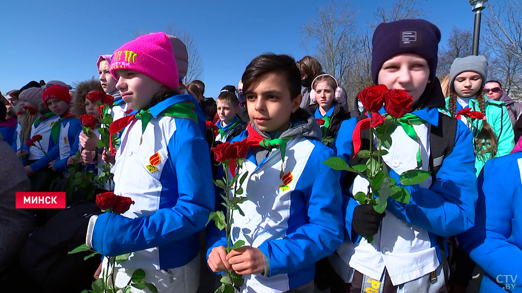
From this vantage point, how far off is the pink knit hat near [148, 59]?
42.6 inches
